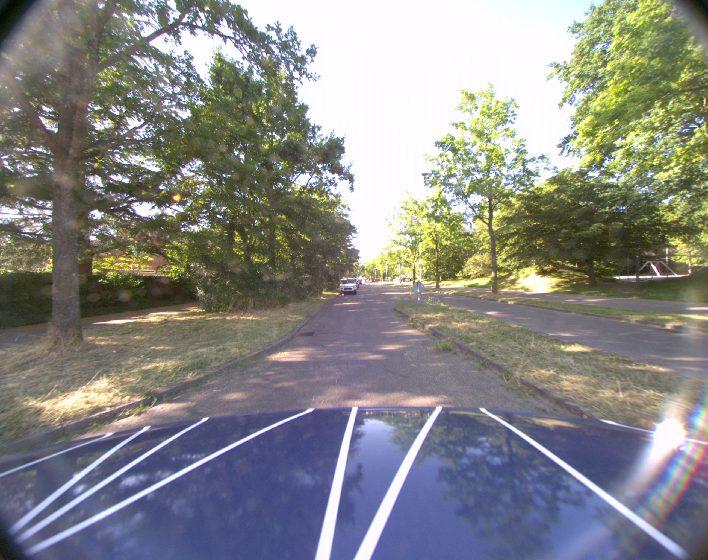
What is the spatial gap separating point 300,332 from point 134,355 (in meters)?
4.10

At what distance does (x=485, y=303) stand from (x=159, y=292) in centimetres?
2294

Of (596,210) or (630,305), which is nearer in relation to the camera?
(630,305)

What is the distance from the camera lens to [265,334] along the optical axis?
7.60m

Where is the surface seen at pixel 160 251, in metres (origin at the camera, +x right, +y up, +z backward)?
(-13.25, 2.12, -16.93)

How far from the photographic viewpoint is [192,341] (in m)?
6.71

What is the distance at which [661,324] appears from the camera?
7.45 metres

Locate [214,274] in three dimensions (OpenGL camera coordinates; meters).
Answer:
(-6.02, 0.35, -10.64)

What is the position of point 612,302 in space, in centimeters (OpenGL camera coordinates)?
(1317, -100, -1274)

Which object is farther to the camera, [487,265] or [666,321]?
[487,265]

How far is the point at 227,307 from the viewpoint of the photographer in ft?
37.0

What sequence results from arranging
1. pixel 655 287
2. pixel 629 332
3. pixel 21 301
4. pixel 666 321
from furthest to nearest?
pixel 655 287, pixel 21 301, pixel 666 321, pixel 629 332

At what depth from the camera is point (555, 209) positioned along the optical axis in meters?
18.5

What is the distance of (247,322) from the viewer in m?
9.54

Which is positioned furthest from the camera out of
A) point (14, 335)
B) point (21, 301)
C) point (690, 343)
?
point (21, 301)

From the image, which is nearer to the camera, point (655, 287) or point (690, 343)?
point (690, 343)

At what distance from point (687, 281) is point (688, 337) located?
45.6ft

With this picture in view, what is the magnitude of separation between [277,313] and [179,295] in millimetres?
14416

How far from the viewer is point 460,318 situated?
29.2 feet

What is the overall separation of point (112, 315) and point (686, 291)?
29.8 meters

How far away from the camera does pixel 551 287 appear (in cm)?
2063

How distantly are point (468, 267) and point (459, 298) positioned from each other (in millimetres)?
17893

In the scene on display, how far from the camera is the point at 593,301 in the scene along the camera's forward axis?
43.7 ft
